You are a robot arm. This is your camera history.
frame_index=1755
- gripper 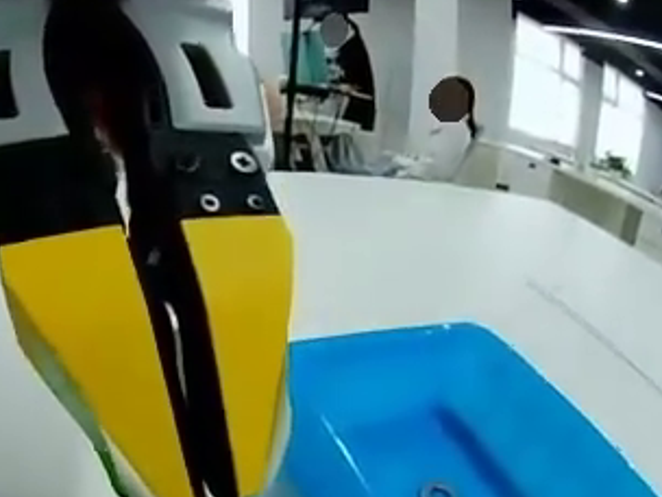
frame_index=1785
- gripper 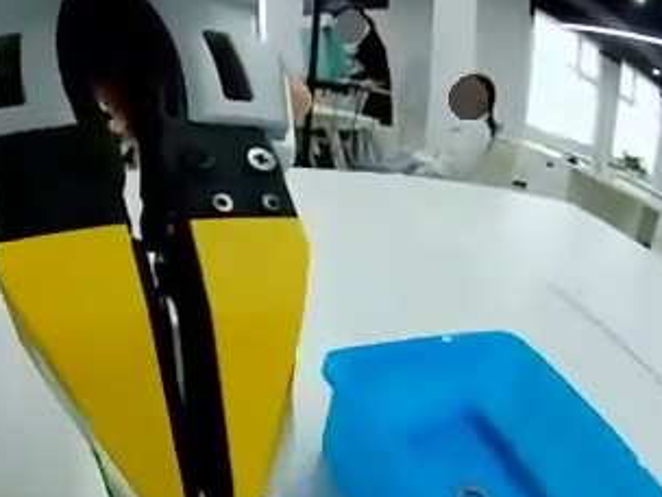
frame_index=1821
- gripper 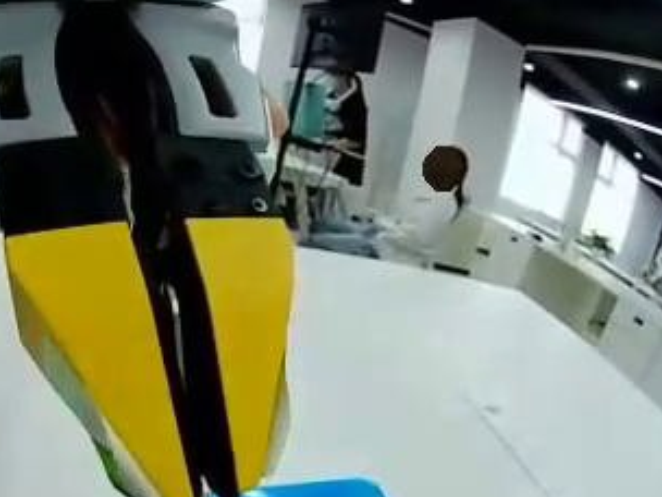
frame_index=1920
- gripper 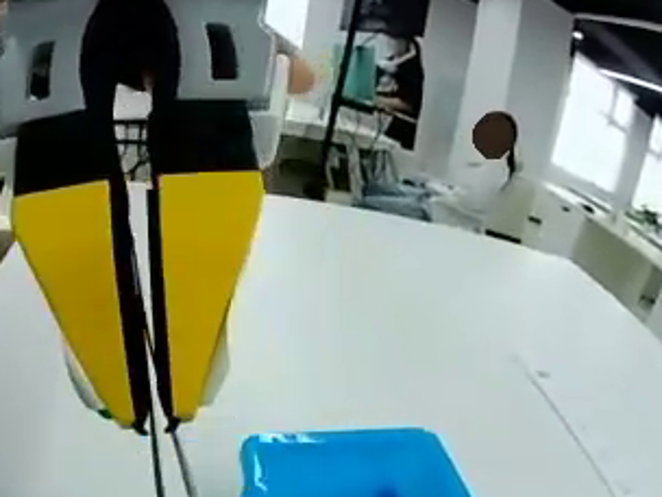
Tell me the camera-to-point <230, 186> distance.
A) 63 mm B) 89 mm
B) 89 mm
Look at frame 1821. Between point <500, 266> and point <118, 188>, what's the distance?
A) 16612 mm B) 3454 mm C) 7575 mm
B) 3454 mm
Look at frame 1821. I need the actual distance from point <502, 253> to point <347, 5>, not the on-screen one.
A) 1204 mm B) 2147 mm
B) 2147 mm
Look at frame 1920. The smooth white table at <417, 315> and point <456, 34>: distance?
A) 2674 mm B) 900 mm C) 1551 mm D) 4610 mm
D) 4610 mm
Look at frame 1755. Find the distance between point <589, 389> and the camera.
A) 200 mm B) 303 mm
B) 303 mm
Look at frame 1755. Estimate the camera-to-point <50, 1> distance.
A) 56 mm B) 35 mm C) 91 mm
C) 91 mm
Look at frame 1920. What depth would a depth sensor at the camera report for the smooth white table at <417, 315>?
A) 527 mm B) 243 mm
A) 527 mm
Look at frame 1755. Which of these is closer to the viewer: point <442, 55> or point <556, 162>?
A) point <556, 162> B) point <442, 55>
A) point <556, 162>
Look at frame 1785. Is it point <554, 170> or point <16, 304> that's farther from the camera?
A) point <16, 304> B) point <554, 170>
B) point <554, 170>
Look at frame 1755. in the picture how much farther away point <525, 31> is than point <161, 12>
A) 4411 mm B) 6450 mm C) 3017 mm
A) 4411 mm
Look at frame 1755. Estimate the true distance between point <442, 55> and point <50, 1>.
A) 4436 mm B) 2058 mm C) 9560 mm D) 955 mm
A) 4436 mm
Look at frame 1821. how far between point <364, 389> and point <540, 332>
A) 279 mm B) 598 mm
B) 598 mm
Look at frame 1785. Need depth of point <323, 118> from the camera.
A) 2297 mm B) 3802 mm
A) 2297 mm
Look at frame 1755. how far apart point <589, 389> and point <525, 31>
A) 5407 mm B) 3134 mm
A) 5407 mm
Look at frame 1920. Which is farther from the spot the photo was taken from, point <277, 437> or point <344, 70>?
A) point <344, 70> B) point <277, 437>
A) point <344, 70>
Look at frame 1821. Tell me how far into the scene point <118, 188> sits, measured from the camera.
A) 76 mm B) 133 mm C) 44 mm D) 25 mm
A) 76 mm
